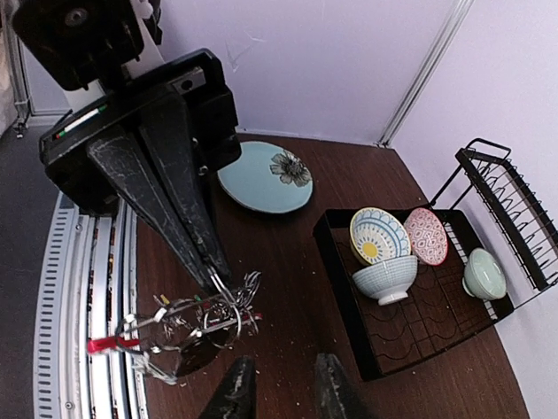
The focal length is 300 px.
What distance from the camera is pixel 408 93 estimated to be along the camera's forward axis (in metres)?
0.782

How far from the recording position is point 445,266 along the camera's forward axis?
579 millimetres

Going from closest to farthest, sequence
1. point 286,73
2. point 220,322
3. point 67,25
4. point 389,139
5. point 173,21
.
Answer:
point 67,25
point 220,322
point 173,21
point 286,73
point 389,139

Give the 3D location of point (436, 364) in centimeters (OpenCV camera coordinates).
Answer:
(28.1, 27.9, 43.8)

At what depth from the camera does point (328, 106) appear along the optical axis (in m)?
0.775

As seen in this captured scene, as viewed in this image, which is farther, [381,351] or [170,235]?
[381,351]

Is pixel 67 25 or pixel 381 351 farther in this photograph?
pixel 381 351

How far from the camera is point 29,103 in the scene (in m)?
0.504

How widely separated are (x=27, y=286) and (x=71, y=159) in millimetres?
380

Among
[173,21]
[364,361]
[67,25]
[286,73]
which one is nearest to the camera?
[67,25]

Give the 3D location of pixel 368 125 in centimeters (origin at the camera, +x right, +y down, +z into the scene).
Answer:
(27.3, -25.5, 86.1)

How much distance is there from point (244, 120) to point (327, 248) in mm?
430

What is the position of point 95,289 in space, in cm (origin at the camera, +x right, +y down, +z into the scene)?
(-26.4, 11.5, 36.7)

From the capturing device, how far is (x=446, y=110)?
2.226 ft

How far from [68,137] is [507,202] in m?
0.709

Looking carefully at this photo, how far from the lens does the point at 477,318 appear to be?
0.510 m

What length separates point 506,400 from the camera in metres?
0.409

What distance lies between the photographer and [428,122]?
2.443 ft

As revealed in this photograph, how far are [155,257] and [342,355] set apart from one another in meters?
0.323

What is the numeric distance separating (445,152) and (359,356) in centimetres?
57.3

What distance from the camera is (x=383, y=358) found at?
405mm

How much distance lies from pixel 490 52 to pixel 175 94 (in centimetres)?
76.4

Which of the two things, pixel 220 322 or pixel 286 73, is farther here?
pixel 286 73
